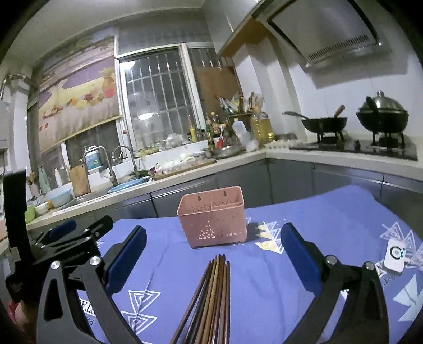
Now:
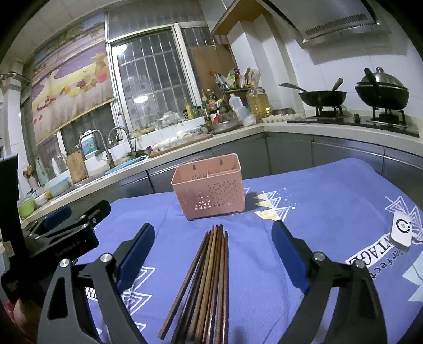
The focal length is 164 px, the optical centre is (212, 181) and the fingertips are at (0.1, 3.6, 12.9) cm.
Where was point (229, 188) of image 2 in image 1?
[232, 220]
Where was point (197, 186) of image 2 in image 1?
[202, 217]
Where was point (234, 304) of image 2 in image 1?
[234, 327]
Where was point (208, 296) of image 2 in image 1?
[211, 320]
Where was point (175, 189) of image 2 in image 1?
[179, 217]
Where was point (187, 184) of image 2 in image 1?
[192, 216]
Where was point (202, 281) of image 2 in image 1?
[205, 306]
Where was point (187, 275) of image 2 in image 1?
[191, 301]
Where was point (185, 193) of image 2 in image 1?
[189, 223]
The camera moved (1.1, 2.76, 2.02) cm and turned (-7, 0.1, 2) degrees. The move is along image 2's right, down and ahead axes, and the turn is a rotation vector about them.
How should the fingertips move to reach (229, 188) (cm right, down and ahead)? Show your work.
Match in image 1: (232, 220)
Lens distortion: too large to triangulate
Depth ≈ 37.5 cm
Right of the camera = (x − centre x) × depth / focal length = (229 − 212) × 37.5 / 164 = 3.9 cm
Down from the camera = (y − centre y) × depth / focal length = (188 − 181) × 37.5 / 164 = 1.6 cm
From the fingertips = (right, down, depth) − fingertips = (3.9, 1.6, 37.5) − (0.1, 3.6, 12.9) = (3.8, -2.0, 24.6) cm
Between the fingers? no
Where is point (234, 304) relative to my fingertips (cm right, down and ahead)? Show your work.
Match in image 1: (234, 327)
Lens distortion: too large to triangulate
Depth ≈ 17.5 cm
Right of the camera ≈ 2.9 cm
Down from the camera ≈ 16.7 cm
From the fingertips = (right, down, depth) − fingertips = (2.9, 16.7, 17.5) − (0.1, 3.6, 12.9) = (2.8, 13.1, 4.6) cm
Between the fingers? no
